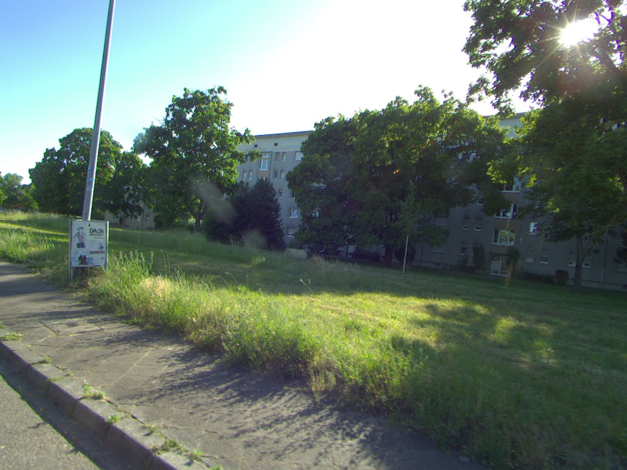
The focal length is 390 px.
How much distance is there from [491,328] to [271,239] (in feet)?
122

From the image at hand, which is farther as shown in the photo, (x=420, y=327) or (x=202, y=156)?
(x=202, y=156)

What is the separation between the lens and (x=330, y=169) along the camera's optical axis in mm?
29605

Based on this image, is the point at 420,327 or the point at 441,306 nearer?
the point at 420,327

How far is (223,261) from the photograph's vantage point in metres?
16.4

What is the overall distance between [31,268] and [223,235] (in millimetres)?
33322

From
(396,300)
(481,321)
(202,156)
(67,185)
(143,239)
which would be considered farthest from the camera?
(67,185)

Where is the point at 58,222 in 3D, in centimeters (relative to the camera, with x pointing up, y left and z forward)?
(120, 2513, 3722)

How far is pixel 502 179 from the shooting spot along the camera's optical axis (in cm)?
1203

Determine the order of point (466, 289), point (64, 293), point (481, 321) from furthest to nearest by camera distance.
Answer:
point (466, 289) → point (481, 321) → point (64, 293)

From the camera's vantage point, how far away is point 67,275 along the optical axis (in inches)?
301

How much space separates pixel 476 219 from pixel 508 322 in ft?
120

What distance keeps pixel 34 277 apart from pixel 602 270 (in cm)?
4317

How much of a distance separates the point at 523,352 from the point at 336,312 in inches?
128

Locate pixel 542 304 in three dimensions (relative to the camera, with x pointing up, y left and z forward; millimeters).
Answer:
(-2352, -7980, 13789)

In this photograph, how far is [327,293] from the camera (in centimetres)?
999

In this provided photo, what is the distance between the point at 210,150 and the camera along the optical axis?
29.4m

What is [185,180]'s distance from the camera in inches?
1099

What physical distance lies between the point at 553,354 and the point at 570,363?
0.40 m

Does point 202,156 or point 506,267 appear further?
point 506,267

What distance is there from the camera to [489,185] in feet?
99.0

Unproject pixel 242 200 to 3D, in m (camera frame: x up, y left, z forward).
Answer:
(3.72, 8.11, 43.70)

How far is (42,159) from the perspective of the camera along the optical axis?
199 feet
